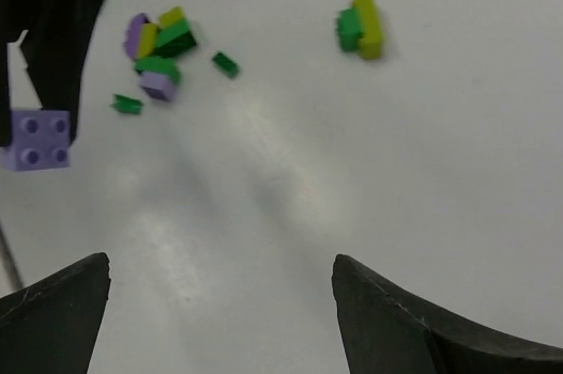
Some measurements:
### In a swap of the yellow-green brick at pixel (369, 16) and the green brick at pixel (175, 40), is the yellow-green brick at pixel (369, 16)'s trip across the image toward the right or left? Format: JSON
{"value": "left"}

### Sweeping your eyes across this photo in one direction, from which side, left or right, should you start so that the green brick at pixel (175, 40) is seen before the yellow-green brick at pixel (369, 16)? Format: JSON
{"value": "left"}

